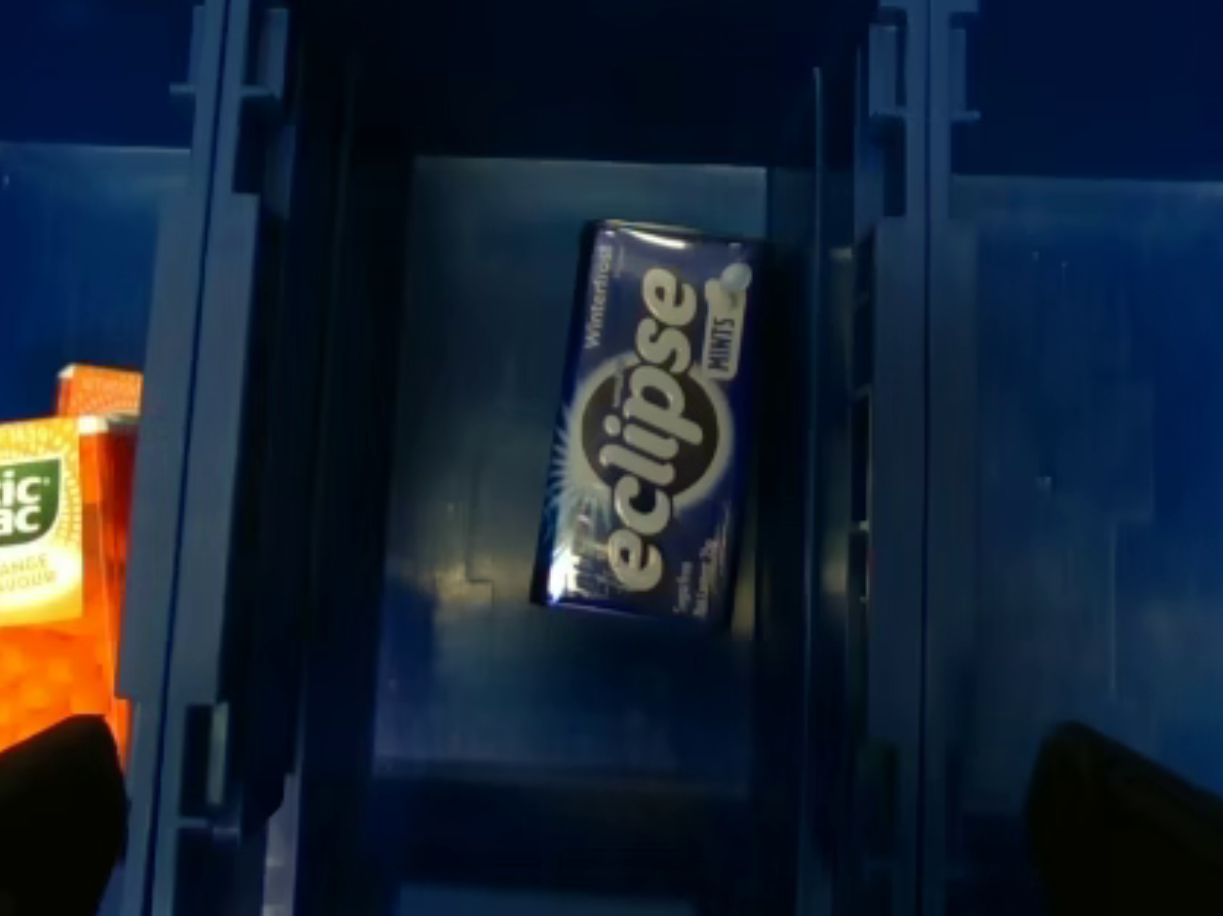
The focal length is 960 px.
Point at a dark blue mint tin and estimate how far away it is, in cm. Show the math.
Location: (642, 504)
Endpoints: (631, 612), (681, 229)
Apparent size = √((681 − 631)² + (612 − 229)²) = 386 px
Real size ≈ 7.5 cm
Distance from the camera = focal length × real size / apparent size = 960 × 7.5 / 386 = 18.7 cm
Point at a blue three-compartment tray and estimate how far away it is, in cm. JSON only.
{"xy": [1110, 150], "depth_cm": 19.5}
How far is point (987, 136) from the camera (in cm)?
19.1
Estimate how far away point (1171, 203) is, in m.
0.209
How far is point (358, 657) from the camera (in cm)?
18.8
